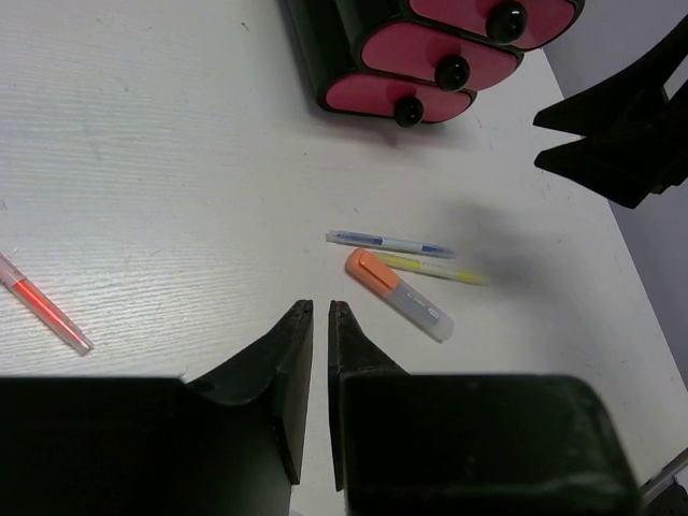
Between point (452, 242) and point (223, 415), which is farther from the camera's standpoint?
point (452, 242)

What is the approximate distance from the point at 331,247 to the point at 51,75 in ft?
0.764

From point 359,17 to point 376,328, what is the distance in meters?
0.247

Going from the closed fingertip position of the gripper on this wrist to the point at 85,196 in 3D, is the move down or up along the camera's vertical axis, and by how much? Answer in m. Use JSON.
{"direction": "up", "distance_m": 0.059}

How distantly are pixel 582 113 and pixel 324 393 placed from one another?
0.311 meters

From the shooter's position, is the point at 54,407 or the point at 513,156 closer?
the point at 54,407

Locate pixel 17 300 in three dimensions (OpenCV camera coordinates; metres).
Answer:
(-0.178, 0.021, 0.233)

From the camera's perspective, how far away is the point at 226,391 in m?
0.070

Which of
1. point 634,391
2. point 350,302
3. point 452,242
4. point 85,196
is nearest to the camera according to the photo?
point 85,196

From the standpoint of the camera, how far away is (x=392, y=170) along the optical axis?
42.8cm

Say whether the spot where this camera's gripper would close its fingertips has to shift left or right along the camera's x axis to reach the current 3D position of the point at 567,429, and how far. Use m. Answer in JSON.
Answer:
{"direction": "right", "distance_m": 0.023}

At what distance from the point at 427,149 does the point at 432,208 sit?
74 mm

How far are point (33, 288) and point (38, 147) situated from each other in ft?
0.306

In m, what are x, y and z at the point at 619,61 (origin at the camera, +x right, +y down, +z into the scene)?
(0.472, -0.333, 0.693)

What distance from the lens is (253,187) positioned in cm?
33.6

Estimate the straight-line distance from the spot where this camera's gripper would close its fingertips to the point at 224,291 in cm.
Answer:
16.5

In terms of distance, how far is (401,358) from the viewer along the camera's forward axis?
35.8cm

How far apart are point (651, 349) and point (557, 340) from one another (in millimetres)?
225

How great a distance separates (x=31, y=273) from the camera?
0.788ft

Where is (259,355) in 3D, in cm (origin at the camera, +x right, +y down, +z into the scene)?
(-1.7, 2.1, 9.3)

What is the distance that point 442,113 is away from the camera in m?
0.455

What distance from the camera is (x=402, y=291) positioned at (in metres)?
0.364

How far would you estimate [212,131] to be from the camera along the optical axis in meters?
0.333

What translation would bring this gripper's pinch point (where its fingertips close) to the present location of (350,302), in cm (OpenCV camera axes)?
(1.8, 1.7, 20.0)

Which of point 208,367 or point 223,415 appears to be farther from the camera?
point 208,367

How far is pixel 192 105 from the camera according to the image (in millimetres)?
331

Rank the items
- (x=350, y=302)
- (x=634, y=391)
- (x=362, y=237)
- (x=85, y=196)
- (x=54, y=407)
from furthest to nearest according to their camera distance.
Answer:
1. (x=634, y=391)
2. (x=362, y=237)
3. (x=350, y=302)
4. (x=85, y=196)
5. (x=54, y=407)
